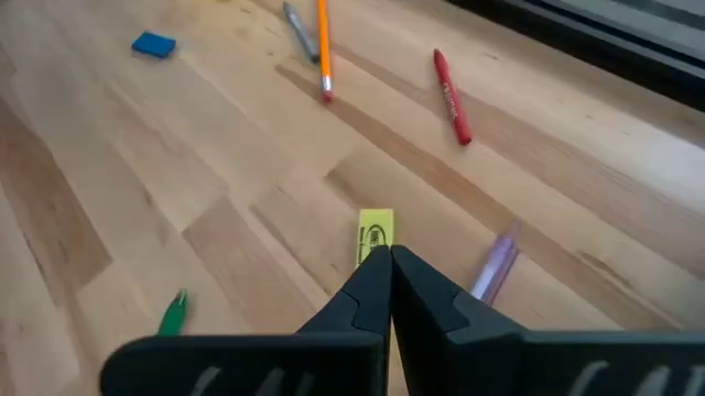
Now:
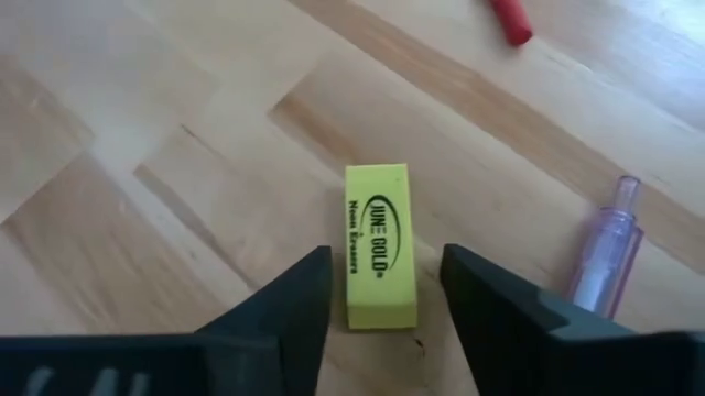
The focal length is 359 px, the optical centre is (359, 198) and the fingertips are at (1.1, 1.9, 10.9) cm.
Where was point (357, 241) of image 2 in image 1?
[362, 248]
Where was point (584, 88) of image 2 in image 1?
[501, 170]
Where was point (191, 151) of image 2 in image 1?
[279, 198]
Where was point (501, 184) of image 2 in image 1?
[446, 221]
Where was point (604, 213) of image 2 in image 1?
[499, 239]
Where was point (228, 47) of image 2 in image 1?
[302, 143]
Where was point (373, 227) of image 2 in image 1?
[372, 241]
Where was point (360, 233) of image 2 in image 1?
[364, 244]
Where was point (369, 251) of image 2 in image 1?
[368, 252]
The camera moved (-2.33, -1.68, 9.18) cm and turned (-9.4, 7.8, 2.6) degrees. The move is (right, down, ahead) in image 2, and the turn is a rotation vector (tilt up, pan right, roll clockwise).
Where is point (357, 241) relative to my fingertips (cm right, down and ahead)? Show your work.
Match in image 1: (362, 248)
Lens distortion: small
Without the rotation = (362, 248) rotated by (9.4, -7.8, -2.6) degrees = (314, 190)
Disparity in y = 190 - 241 = -51 px
Pixels from centre = 190 - 198 = -8 px
Depth = (focal length * move down - pixels from centre * move ahead) / disparity = (359 * (-1.68) - (-8) * 9.18) / (-51) = (-603.12 - (-73.44)) / (-51) = -529.68 / (-51) = 10.4 cm
Right of the camera = (x - centre x) * depth / focal length = (357 - 359) * 10.4 / 359 = -0.1 cm
Down from the camera = (y - centre y) * depth / focal length = (241 - 198) * 10.4 / 359 = 1.2 cm
Offset = (right, down, depth) - fingertips = (-0.1, 1.2, 10.4) - (1.1, 1.9, 10.9) = (-1.2, -0.7, -0.5) cm
Would the fingertips close on that exact spot? yes
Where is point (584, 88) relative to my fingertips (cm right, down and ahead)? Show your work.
Match in image 1: (501, 170)
Lens distortion: small
Without the rotation = (501, 170) rotated by (9.4, -7.8, -2.6) degrees = (447, 107)
Disparity in x = 447 - 584 = -137 px
Pixels from centre = 447 - 359 = 88 px
Depth = (focal length * move right - pixels from centre * move ahead) / disparity = (359 * (-2.33) - 88 * 9.18) / (-137) = (-836.47 - 807.84) / (-137) = -1644.31 / (-137) = 12.0 cm
Right of the camera = (x - centre x) * depth / focal length = (584 - 359) * 12.0 / 359 = 7.5 cm
Down from the camera = (y - centre y) * depth / focal length = (88 - 198) * 12.0 / 359 = -3.7 cm
Offset = (right, down, depth) - fingertips = (7.5, -3.7, 12.0) - (1.1, 1.9, 10.9) = (6.4, -5.6, 1.1) cm
Would the fingertips close on that exact spot? no
